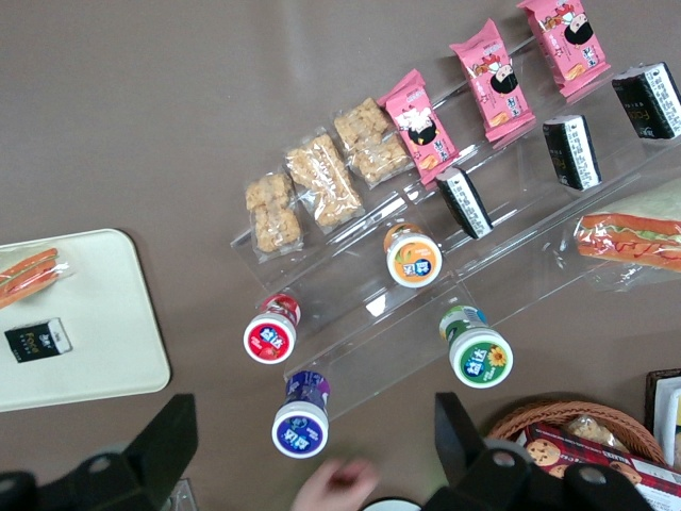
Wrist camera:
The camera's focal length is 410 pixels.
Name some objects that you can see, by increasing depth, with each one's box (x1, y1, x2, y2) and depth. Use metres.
1. wrapped sandwich: [575, 179, 681, 271], 0.357 m
2. small bottle white lid: [449, 328, 514, 389], 0.375 m
3. small bottle white lid: [271, 401, 329, 459], 0.397 m
4. small bottle white lid: [386, 233, 443, 289], 0.411 m
5. small bottle white lid: [244, 313, 297, 365], 0.442 m
6. pink snack packet: [517, 0, 611, 97], 0.453 m
7. pink snack packet: [450, 19, 535, 142], 0.476 m
8. pink snack packet: [377, 69, 459, 184], 0.477 m
9. red cookie box: [516, 424, 681, 511], 0.565 m
10. brown wicker basket: [488, 401, 667, 466], 0.594 m
11. clear plastic stepped rack: [232, 38, 681, 418], 0.616 m
12. white tray: [0, 229, 170, 412], 0.622 m

